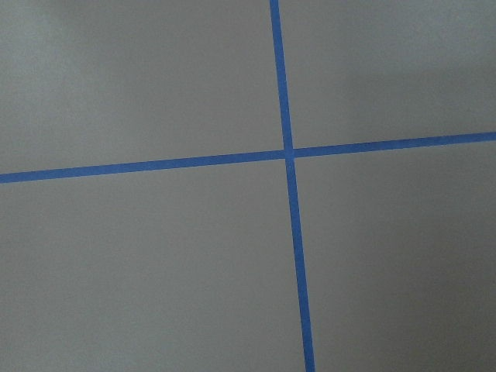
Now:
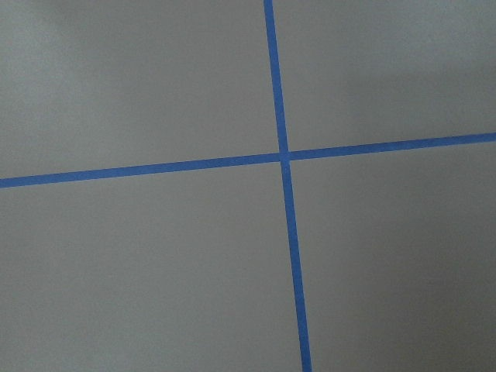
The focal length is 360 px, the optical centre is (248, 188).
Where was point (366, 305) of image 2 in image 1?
[369, 304]
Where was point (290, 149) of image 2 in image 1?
[294, 147]
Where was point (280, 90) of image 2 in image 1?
[285, 86]
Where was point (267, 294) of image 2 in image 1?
[271, 292]
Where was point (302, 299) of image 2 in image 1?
[306, 297]
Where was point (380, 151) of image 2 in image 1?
[386, 149]
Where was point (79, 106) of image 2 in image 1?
[82, 101]
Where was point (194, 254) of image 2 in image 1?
[197, 251]
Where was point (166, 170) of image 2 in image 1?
[169, 166]
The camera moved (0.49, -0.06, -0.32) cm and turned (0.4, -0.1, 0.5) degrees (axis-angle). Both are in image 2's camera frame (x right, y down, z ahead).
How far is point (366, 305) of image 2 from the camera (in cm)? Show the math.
Match in image 1: (369, 304)
Lens distortion: small
With the camera's turn undone = (369, 304) rotated by (-0.4, 0.1, -0.5) degrees = (371, 306)
Parallax in x = 371 - 366 = 5 px, too small to triangulate
Depth ~ 38.9 cm
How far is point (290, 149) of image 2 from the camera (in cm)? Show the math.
Match in image 1: (294, 147)
Lens distortion: small
With the camera's turn undone = (294, 147) rotated by (-0.4, 0.1, -0.5) degrees = (294, 149)
Parallax in x = 294 - 290 = 4 px, too small to triangulate
Depth ~ 40.1 cm
